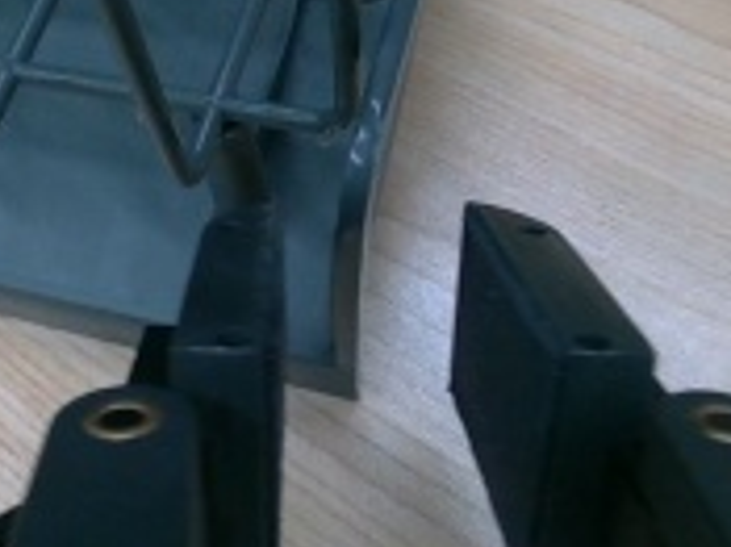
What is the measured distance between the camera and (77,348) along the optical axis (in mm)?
139

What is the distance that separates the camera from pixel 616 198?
0.15 meters

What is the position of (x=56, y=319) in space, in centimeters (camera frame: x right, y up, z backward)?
(-4.7, -0.7, -13.4)

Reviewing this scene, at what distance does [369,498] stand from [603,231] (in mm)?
58

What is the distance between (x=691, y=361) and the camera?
141 mm

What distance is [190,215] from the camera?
0.413 feet

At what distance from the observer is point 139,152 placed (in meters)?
0.13

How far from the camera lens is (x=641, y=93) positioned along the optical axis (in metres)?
0.16

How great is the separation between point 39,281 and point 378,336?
0.05 metres

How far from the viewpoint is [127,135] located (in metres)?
0.13

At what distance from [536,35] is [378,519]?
9.1 cm

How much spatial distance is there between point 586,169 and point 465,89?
0.083 feet

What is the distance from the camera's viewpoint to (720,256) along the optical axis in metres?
0.15

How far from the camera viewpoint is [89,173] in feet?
0.42

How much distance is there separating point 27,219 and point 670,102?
0.358 ft

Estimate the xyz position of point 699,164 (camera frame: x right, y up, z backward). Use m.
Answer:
(0.055, 0.018, -0.155)

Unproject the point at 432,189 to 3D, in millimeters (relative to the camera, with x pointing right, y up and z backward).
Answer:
(11, 14, -154)
